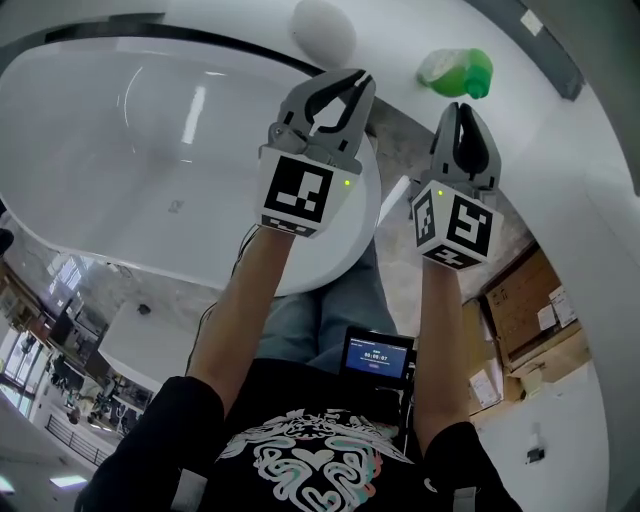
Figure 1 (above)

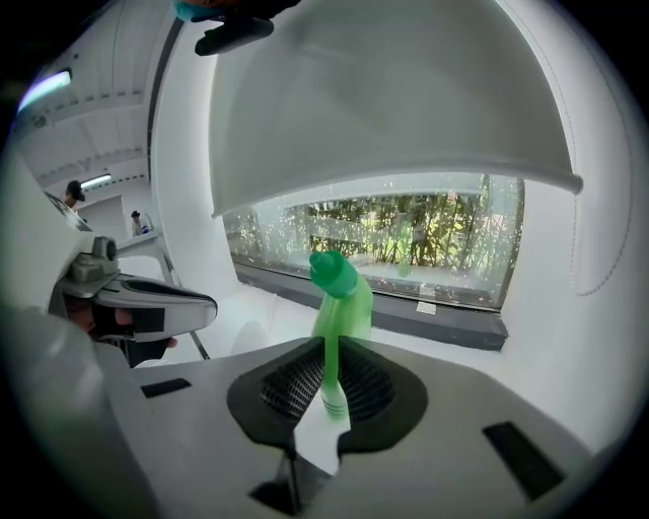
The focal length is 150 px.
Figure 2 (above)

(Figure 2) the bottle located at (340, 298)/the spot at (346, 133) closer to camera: the bottle located at (340, 298)
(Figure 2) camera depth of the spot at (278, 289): 51.7cm
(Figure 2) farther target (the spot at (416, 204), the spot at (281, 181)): the spot at (416, 204)
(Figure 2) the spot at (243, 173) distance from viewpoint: 28.7cm
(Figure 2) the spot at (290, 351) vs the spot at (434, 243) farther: the spot at (434, 243)
